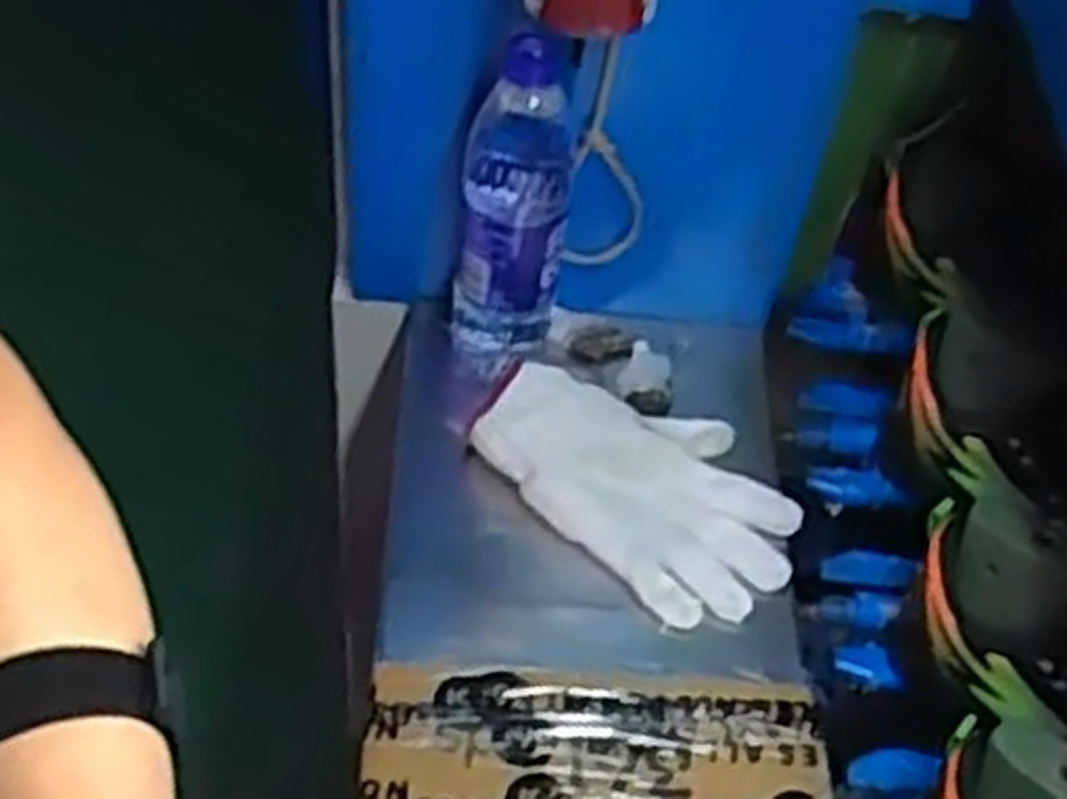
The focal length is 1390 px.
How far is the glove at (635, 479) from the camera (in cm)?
82.9
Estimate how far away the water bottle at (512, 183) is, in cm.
82.3
